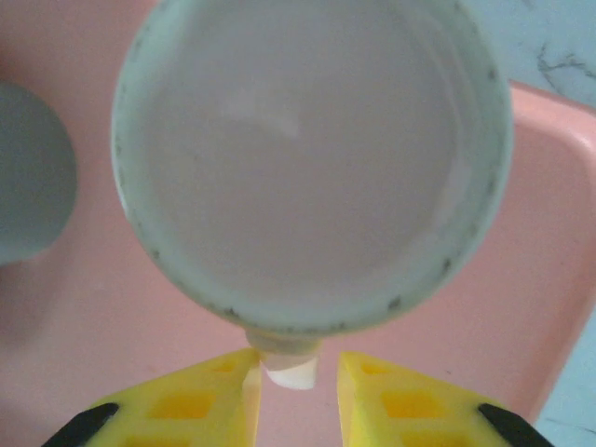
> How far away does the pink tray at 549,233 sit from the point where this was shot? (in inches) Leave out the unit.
5.5
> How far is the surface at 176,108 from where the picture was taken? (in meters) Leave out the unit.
0.080
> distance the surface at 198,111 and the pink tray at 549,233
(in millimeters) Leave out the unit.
137
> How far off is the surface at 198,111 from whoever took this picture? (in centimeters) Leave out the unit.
8.1
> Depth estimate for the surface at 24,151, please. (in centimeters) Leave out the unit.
13.3
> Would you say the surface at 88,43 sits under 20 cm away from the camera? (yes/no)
Yes
